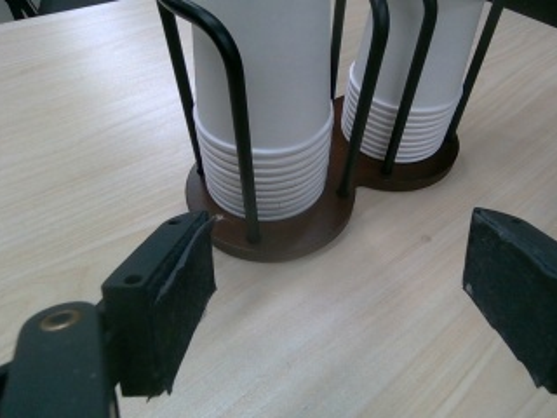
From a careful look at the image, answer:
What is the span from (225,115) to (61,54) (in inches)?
11.07

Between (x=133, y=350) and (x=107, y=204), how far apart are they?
7.72 inches

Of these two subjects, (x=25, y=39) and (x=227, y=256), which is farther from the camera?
(x=25, y=39)

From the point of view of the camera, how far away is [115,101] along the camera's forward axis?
318mm

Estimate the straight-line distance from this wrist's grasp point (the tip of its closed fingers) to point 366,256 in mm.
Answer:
114

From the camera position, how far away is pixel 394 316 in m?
0.20

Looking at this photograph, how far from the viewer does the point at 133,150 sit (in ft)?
0.92

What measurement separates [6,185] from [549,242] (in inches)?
11.65

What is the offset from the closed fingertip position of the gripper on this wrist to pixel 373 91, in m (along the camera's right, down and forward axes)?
(0.028, -0.064, 0.065)

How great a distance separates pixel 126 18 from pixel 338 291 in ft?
1.28

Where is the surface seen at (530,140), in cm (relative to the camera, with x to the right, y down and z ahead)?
(20.5, -5.6, 29.3)

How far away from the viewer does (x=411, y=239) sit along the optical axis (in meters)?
0.23

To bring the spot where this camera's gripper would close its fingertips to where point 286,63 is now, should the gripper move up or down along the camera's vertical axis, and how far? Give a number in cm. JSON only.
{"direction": "up", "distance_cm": 6.8}

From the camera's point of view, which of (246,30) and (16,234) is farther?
(16,234)

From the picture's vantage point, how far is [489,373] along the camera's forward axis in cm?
17.5

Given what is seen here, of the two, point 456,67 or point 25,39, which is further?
point 25,39

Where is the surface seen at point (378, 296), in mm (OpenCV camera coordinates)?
(55, 48, 202)

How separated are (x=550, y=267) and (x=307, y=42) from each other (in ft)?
0.41

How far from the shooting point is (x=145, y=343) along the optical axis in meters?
0.07

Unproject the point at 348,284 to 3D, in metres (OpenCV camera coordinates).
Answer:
(0.039, 0.042, 0.208)

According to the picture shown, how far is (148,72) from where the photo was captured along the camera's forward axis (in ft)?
1.15

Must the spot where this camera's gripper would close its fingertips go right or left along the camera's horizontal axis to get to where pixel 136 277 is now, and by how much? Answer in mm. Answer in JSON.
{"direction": "left", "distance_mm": 43}

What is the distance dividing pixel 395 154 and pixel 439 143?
4.5 centimetres

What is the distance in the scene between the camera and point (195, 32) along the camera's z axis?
16.2 centimetres

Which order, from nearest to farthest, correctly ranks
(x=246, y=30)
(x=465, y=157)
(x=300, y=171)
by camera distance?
1. (x=246, y=30)
2. (x=300, y=171)
3. (x=465, y=157)

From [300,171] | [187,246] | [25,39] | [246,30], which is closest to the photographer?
[187,246]

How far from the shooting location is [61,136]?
28.9 cm
